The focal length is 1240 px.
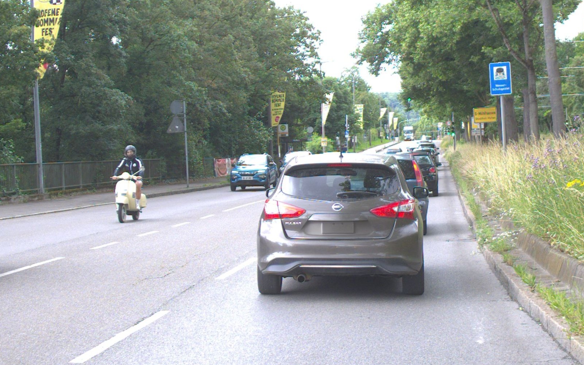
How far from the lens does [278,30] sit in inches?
3053

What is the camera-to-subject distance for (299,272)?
12.4m

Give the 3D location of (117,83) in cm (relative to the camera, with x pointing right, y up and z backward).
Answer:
(-653, 368, -4640)

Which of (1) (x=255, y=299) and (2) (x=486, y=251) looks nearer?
(1) (x=255, y=299)

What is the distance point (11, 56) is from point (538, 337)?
29.3m

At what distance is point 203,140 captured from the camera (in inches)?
2503

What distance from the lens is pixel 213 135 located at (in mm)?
71529

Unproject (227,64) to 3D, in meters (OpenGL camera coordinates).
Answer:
(-3.23, 5.85, -61.87)

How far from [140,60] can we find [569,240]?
1625 inches

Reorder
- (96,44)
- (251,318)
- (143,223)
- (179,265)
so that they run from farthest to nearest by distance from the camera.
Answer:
1. (96,44)
2. (143,223)
3. (179,265)
4. (251,318)

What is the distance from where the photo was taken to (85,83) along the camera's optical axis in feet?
151

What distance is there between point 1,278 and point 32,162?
32.4 meters

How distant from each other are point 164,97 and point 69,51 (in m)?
14.6

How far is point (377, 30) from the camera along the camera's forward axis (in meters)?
62.9

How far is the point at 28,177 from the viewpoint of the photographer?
3889 centimetres

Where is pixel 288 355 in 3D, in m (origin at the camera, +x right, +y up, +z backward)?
(-0.03, -1.29, -9.33)

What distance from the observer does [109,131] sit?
46785mm

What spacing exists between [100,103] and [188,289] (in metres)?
38.0

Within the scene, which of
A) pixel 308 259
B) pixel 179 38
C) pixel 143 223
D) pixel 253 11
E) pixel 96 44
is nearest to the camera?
pixel 308 259

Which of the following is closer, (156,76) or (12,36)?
(12,36)

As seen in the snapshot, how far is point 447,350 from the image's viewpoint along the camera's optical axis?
378 inches

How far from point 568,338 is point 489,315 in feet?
6.08

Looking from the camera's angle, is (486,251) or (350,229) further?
(486,251)
